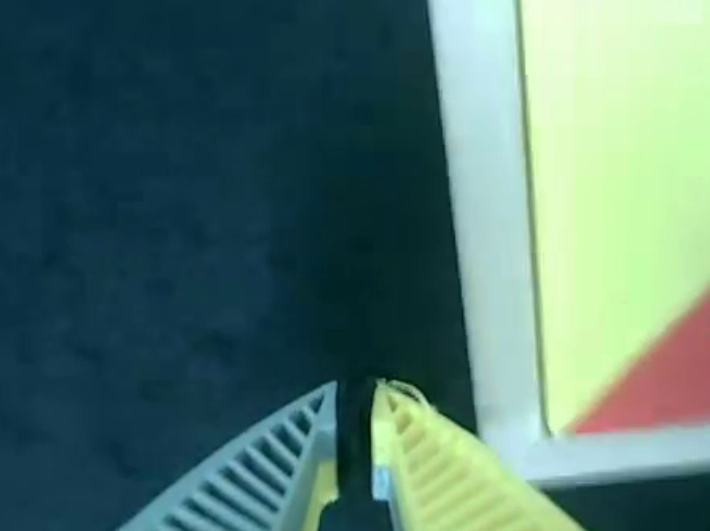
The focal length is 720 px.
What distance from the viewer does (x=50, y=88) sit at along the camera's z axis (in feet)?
0.36

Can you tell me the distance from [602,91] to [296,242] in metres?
0.05

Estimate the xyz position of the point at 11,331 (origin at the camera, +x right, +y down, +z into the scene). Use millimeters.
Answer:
(-58, 11, 125)

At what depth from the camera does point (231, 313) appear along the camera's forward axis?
0.12 metres

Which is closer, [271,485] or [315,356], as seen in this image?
[271,485]

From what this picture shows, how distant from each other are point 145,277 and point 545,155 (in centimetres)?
6.6

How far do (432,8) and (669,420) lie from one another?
3.19 inches

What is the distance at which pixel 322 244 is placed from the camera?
116 mm

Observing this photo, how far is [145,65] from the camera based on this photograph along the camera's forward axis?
0.350 ft

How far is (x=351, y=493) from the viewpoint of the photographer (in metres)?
0.13

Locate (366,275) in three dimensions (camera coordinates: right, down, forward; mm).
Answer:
(2, 2, 118)

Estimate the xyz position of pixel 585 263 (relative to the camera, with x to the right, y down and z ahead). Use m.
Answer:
(0.037, 0.000, 0.115)

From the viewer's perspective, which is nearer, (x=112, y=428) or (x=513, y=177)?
(x=513, y=177)

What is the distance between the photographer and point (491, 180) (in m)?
0.11

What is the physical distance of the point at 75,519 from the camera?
0.14 m

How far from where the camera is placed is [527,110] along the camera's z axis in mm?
106

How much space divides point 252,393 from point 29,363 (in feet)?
0.13

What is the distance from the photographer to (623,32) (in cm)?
10.1

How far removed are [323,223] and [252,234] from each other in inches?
0.46

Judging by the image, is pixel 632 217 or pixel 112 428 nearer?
pixel 632 217

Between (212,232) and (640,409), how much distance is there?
0.08 metres
